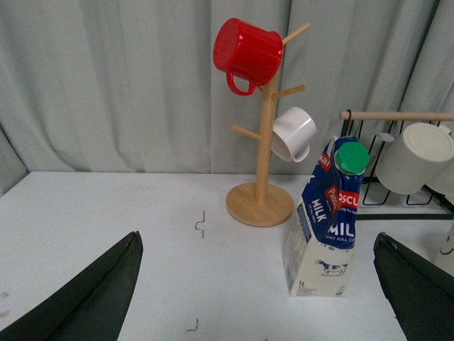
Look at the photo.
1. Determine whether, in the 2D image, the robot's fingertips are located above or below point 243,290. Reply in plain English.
The robot's fingertips appear above point 243,290 in the 2D image.
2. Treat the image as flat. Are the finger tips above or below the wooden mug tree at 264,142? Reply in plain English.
The finger tips appear below the wooden mug tree at 264,142 in the image.
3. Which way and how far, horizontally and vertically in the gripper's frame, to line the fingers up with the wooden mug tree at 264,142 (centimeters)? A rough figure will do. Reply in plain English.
To center the wooden mug tree at 264,142 on the tool axis, the gripper moves 5 centimetres to the right and 11 centimetres down.
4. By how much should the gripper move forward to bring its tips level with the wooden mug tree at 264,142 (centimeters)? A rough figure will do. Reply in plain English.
Moving straight along its axis, the tool tip reaches the level of the wooden mug tree at 264,142 after 34 centimetres.
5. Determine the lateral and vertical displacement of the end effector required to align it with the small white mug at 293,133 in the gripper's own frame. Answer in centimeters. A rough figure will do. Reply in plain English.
Aligning the claw with the small white mug at 293,133 in the tool frame takes 10 centimetres to the right and 10 centimetres down.
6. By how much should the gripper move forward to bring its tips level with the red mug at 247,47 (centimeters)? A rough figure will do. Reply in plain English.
Moving straight along its axis, the tool tip reaches the level of the red mug at 247,47 after 29 centimetres.
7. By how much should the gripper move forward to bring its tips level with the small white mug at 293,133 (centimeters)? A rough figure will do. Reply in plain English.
Moving straight along its axis, the tool tip reaches the level of the small white mug at 293,133 after 35 centimetres.
